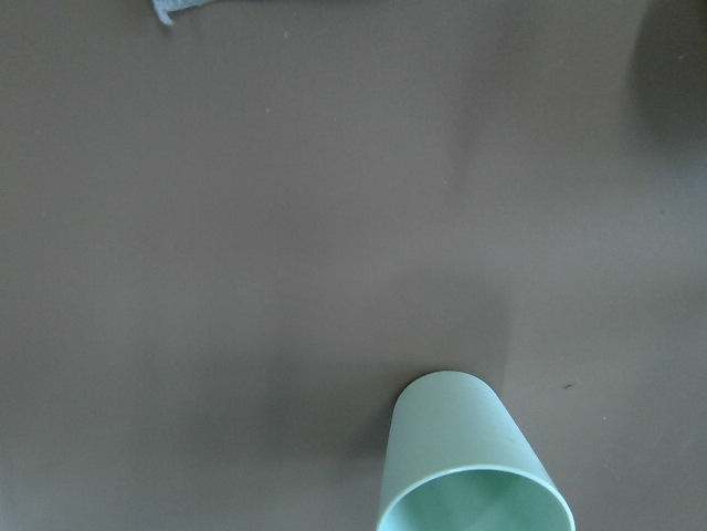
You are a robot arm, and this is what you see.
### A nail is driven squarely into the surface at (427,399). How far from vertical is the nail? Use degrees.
83

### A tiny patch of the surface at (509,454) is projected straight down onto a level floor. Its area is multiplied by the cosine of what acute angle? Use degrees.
81

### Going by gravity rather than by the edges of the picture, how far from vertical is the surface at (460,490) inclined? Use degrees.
9

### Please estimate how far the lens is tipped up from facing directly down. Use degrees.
20

